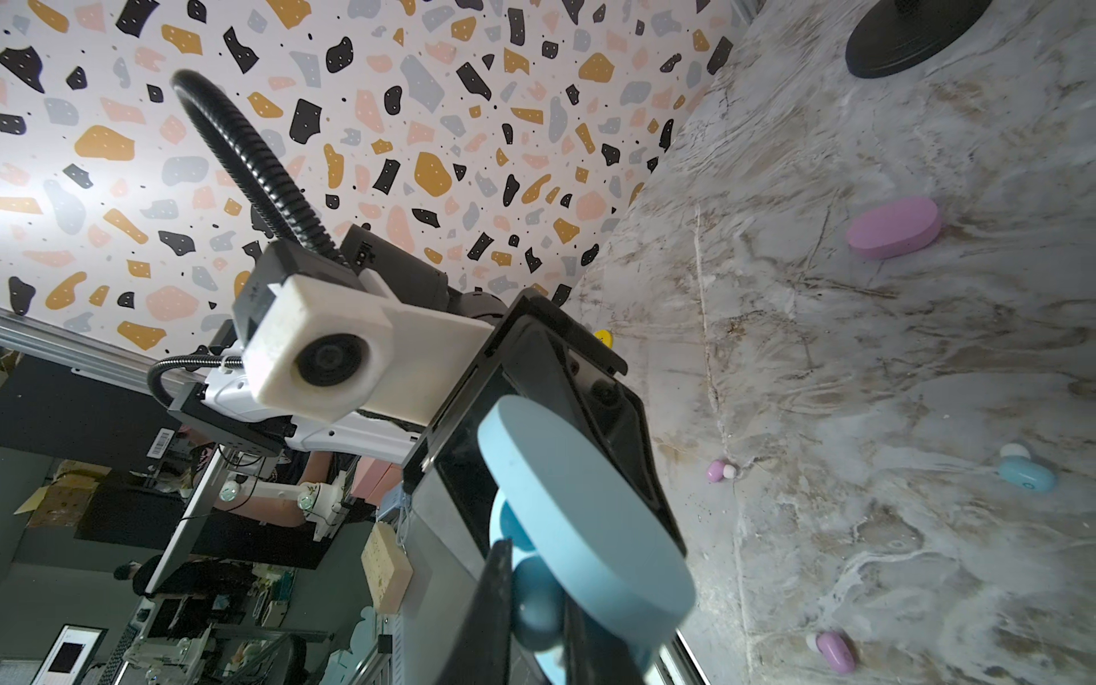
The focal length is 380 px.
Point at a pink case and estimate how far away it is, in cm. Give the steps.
Pixel: (891, 228)
Opposite edges: (886, 204), (902, 255)
Size in the image = √((902 − 886)² + (255 − 204)²) = 53 px
True size ≈ 4.4 cm
Depth = focal length × true size ÷ size in the image = 380 × 4.4 ÷ 53 = 31.5 cm
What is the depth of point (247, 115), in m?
0.538
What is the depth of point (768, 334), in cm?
39.7
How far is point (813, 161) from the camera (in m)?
0.438
